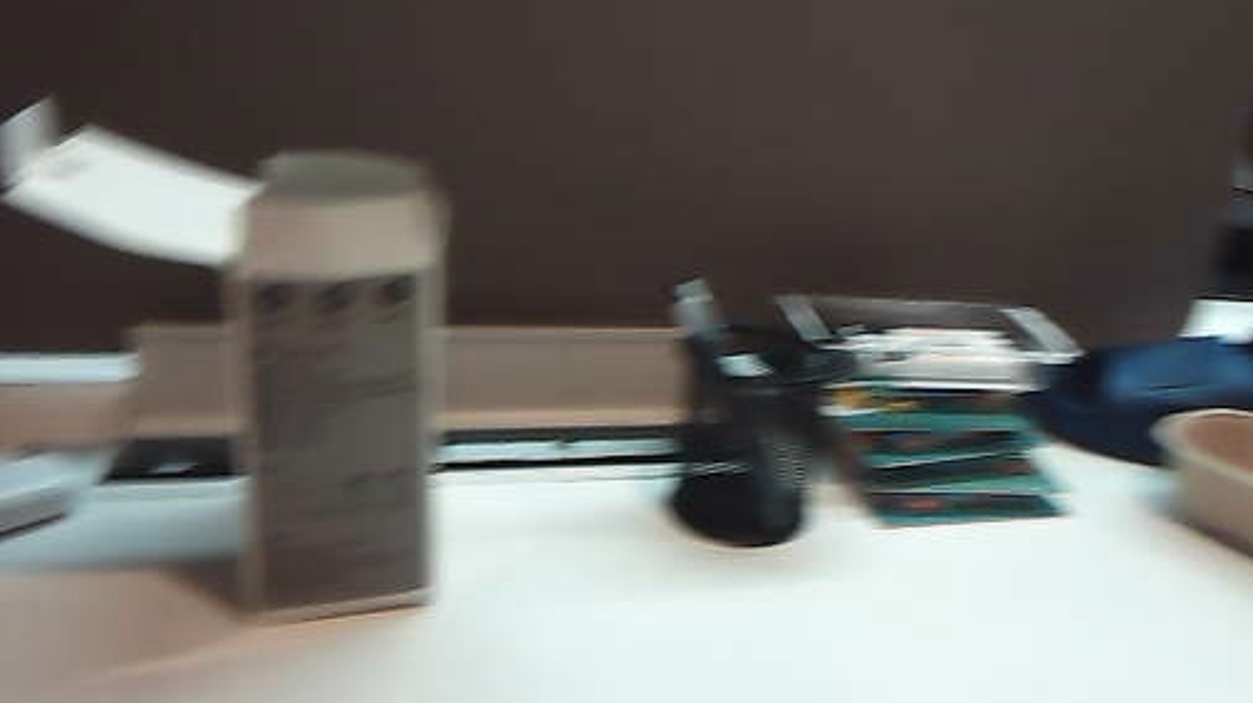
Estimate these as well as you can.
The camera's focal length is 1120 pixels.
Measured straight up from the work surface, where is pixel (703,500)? Its height is 1.5 centimetres.
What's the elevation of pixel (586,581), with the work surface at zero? Its height is 0.0 centimetres.
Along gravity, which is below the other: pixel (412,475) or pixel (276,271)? Pixel (412,475) is lower.
